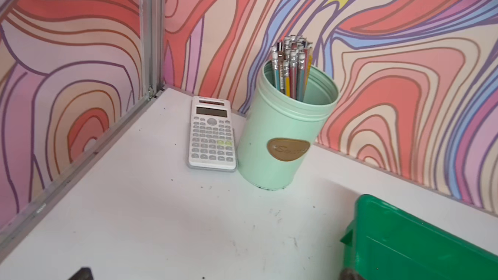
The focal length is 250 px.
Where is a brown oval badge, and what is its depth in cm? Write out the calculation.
Location: (288, 150)
Edges: (267, 148), (306, 151)
Size in the image = sqrt((306 - 267)**2 + (151 - 148)**2) = 39 px
True size ~ 5.3 cm
Distance from the camera = focal length * true size / size in the image = 250 * 5.3 / 39 = 34.0 cm
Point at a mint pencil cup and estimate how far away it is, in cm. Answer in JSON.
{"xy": [264, 169], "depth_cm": 36.4}
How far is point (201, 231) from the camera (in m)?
0.328
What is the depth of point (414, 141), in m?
0.453
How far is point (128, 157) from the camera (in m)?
0.391
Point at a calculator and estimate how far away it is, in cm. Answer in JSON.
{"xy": [212, 133], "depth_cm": 43.4}
